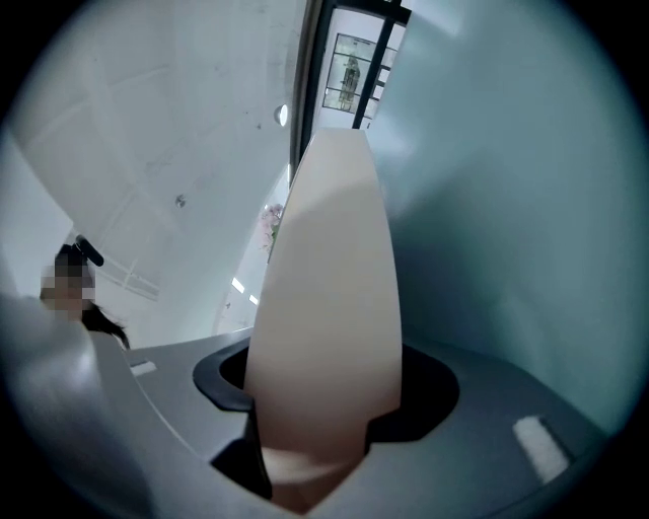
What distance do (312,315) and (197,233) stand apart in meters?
3.27

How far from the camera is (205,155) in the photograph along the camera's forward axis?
90.37 inches

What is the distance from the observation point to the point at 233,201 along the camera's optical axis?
2993 mm

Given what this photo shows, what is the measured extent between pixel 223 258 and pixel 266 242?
2.78m

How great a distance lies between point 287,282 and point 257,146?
5.10 metres

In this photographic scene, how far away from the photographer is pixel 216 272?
2542 millimetres

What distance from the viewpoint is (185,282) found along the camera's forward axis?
2055 mm

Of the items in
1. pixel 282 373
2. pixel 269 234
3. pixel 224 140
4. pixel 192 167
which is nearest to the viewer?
pixel 282 373

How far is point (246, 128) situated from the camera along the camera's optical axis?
302.0cm

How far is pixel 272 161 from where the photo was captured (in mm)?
4026

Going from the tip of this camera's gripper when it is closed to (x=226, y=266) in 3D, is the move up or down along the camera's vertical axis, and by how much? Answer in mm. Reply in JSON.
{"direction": "down", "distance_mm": 178}

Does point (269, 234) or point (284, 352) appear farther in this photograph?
point (269, 234)

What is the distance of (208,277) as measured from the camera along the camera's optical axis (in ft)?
7.93

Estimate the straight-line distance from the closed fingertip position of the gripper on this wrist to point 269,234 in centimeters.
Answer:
47.1

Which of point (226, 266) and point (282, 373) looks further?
point (226, 266)

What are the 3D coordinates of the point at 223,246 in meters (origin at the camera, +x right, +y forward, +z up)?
(-1.996, 2.706, 0.149)

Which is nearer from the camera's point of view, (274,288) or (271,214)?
(274,288)

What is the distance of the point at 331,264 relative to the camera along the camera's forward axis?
7.5 cm

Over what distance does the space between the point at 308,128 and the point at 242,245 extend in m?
3.06

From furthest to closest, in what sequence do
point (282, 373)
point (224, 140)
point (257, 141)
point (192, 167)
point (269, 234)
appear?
1. point (257, 141)
2. point (224, 140)
3. point (192, 167)
4. point (269, 234)
5. point (282, 373)

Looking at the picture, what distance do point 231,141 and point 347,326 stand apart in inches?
174.33

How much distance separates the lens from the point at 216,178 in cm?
266.7

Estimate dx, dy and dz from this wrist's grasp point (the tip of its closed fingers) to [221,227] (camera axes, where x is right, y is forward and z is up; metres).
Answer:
(-2.063, 2.610, 0.592)

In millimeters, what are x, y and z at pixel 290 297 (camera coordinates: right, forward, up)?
(-15, 67, -19)

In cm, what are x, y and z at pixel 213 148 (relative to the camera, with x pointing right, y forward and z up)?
(-235.0, 242.3, 224.1)

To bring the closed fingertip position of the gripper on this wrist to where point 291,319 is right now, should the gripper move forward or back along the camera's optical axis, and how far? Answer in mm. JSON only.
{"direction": "back", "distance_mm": 45}

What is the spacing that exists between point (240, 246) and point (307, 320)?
3.40 m
